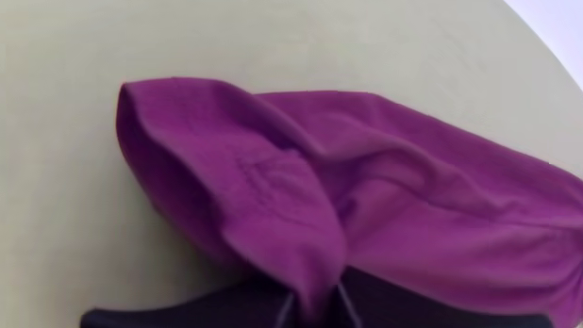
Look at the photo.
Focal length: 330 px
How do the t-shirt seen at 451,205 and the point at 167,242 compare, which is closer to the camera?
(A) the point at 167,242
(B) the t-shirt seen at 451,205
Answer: (A)
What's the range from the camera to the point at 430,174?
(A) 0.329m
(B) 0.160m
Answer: (B)
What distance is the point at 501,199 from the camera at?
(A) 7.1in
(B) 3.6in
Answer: (A)
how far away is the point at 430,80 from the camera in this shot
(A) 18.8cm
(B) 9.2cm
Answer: (A)
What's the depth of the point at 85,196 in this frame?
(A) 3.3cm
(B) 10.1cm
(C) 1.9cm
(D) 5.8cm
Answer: (B)
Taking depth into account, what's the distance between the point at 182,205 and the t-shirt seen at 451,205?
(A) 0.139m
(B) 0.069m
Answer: (A)
